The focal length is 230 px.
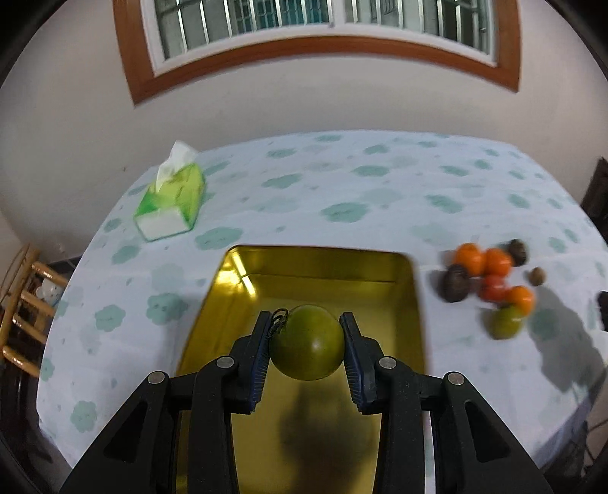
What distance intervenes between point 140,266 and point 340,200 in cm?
32.6

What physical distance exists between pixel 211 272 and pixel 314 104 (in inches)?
25.38

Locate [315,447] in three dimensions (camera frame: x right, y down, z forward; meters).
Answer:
(0.008, 0.150, 0.140)

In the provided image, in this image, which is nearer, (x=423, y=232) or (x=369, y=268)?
(x=369, y=268)

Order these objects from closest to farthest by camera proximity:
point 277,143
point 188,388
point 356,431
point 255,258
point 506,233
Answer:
point 188,388 → point 356,431 → point 255,258 → point 506,233 → point 277,143

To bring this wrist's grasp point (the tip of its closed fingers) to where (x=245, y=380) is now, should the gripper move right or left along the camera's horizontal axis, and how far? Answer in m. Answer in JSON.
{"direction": "left", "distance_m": 0.021}

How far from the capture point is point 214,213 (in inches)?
13.97

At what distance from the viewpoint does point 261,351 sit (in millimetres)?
92

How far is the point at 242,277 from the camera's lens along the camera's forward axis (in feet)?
0.73

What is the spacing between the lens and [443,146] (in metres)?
0.42

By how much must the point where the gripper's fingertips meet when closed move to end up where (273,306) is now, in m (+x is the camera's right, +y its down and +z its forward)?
(-0.032, 0.015, 0.100)

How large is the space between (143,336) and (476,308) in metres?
0.38

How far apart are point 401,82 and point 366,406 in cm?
85.4

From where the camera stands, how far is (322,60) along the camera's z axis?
0.53 m

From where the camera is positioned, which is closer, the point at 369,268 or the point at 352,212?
the point at 369,268

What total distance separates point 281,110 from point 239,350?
2.510ft

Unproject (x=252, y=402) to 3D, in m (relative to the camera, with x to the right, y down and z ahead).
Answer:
(-0.018, 0.049, 0.066)

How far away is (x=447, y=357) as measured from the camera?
170 mm

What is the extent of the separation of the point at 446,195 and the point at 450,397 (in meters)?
0.34

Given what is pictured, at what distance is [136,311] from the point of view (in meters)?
0.25

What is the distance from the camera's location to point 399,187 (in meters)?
0.33

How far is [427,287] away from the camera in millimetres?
219

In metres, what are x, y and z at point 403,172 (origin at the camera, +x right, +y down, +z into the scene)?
(0.170, -0.147, 0.360)

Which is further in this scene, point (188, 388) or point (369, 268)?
point (369, 268)

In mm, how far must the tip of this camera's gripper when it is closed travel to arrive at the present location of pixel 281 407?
99

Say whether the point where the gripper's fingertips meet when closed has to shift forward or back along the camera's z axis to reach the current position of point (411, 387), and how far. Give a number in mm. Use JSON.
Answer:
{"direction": "back", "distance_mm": 67}

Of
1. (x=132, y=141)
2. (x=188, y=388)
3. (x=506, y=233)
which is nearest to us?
(x=188, y=388)
